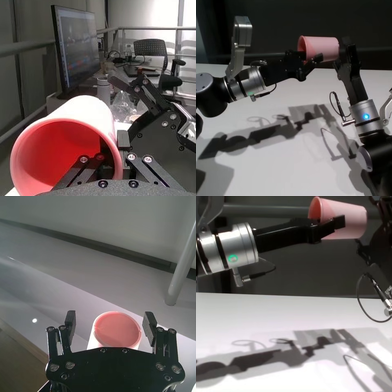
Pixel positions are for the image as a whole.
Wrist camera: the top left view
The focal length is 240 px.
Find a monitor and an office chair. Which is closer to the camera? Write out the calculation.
Monitor: at (76, 49), depth ≈ 117.2 cm
Office chair: at (151, 52), depth ≈ 283.6 cm
Depths: 117.2 < 283.6
Answer: monitor
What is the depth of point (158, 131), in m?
0.215
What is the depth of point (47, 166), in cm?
17.8
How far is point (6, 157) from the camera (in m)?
1.290
